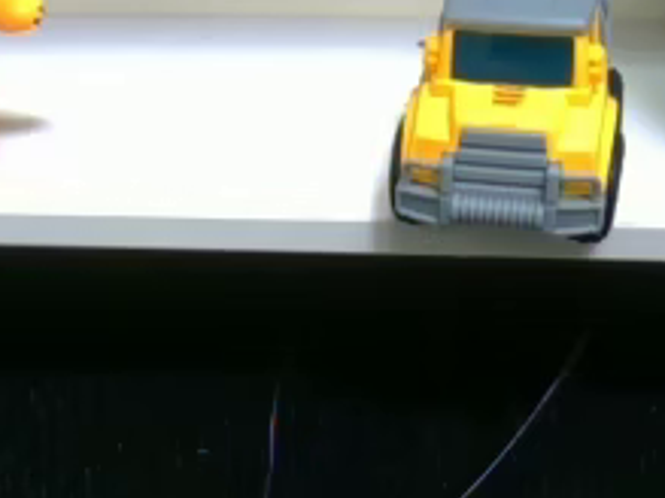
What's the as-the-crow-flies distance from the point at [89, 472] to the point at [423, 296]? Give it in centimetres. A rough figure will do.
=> 16 centimetres.
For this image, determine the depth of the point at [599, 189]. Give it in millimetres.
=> 255 millimetres.
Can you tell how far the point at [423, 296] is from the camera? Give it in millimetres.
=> 433 millimetres.
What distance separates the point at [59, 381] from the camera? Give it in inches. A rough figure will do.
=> 15 inches.
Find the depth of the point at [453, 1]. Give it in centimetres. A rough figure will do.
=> 26 centimetres.
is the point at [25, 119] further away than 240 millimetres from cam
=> Yep.
